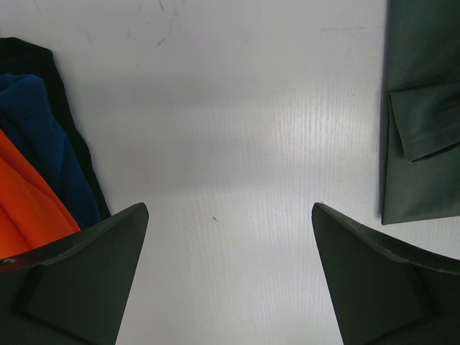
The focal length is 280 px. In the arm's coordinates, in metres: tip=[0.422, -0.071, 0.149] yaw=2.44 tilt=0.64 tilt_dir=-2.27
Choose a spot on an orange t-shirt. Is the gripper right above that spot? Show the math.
Orange t-shirt: pixel (36, 219)
Going straight down, the gripper lands at: (230, 162)
Error right in the picture ≈ -0.129 m
Error up in the picture ≈ -0.020 m
Picture right, in the arm's axes = (cos(yaw), sin(yaw)) = (cos(2.44), sin(2.44)) = (-0.764, 0.645)
Picture up, in the arm's axes = (-sin(yaw), cos(yaw)) = (-0.645, -0.764)
Move = error right * picture right + error up * picture up = -0.129 * (-0.764, 0.645) + (-0.020) * (-0.645, -0.764) = (0.111, -0.068) m
New position = tip + move = (0.422, -0.071) + (0.111, -0.068) = (0.533, -0.139) m
Length of the move = sqrt(0.111^2 + (-0.068)^2) = 0.130 m
Lined up (within 0.02 m)? 0.130 >= 0.02, so no
